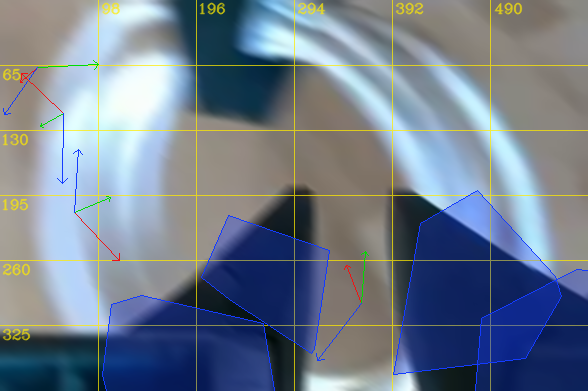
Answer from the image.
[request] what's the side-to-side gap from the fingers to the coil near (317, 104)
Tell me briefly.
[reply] 0.3 centimetres left to line up with the coil near (317, 104).
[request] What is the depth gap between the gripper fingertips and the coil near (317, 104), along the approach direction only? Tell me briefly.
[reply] 19.1 centimetres.
